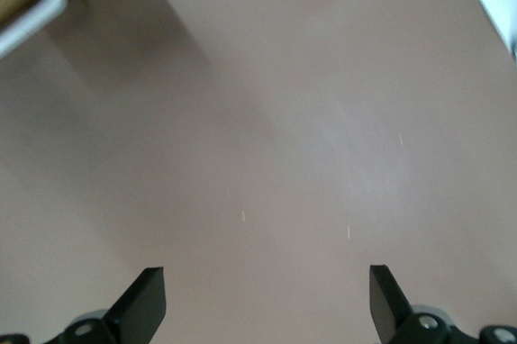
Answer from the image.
How should the jaws travel relative to themselves to get to the handle at (31, 13)?

left: 275 millimetres, up: 180 millimetres, forward: 247 millimetres

